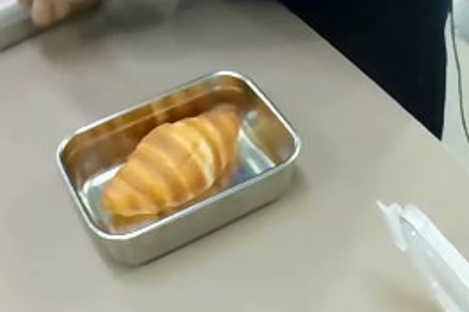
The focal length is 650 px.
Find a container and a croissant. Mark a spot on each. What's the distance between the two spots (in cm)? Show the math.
Container: at (90, 157), depth ≈ 56.0 cm
Croissant: at (184, 157), depth ≈ 54.3 cm
Gap in the image plane ≈ 8.5 cm
Depth gap = 56.0 − 54.3 = 1.7 cm
Total distance = √(gap in the image plane² + depth gap²) = √(8.5² + 1.7²) = 8.7 cm
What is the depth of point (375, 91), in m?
0.629
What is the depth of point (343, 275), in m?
0.514
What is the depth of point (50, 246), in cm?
54.3
